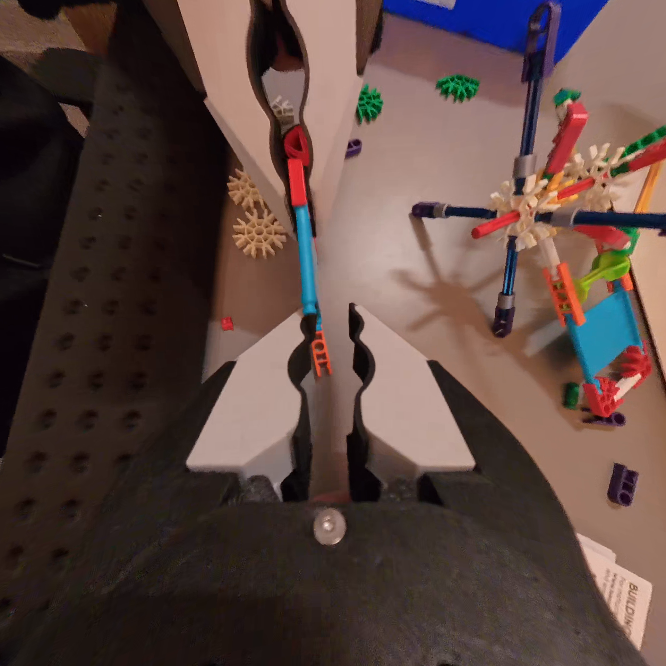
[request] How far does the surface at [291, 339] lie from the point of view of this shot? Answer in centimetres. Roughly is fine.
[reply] Approximately 10 cm.
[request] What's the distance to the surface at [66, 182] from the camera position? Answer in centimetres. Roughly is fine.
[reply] Roughly 24 cm.
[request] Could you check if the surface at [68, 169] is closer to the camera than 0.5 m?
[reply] yes
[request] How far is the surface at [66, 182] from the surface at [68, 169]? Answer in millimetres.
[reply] They're about 13 mm apart.
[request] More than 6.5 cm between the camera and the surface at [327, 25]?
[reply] yes
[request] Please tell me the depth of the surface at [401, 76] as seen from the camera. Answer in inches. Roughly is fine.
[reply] About 10 in.
